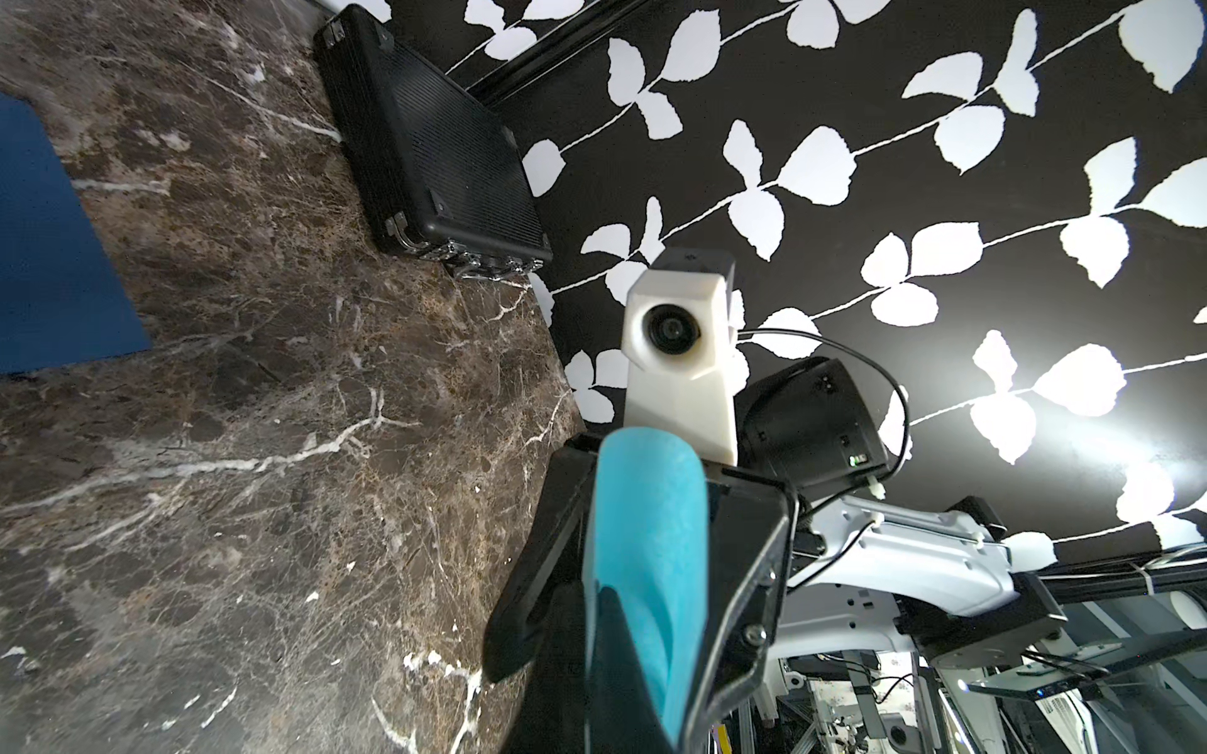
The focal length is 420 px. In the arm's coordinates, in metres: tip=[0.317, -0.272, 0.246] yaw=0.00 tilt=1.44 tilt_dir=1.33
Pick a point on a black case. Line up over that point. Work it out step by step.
Black case: pixel (437, 151)
Spot straight below the gripper: (90, 716)
Gap right in the picture ≈ -0.043 m (measured in the arm's xy plane; from this camera angle, the point appears right of the landing spot)
Gap up in the picture ≈ 0.416 m
Picture right, in the arm's axes = (cos(yaw), sin(yaw)) = (cos(0.00), sin(0.00)) = (1.000, 0.000)
Picture up, in the arm's axes = (-sin(yaw), cos(yaw)) = (0.000, 1.000)
Move = gap right * picture right + gap up * picture up = -0.043 * (1.000, 0.000) + 0.416 * (0.000, 1.000) = (-0.043, 0.416) m
New position = tip + move = (0.317, -0.272) + (-0.043, 0.416) = (0.274, 0.144) m
Length of the move = sqrt((-0.043)^2 + 0.416^2) = 0.418 m
Lined up before the move (within 0.02 m)? 0.418 >= 0.02, so no
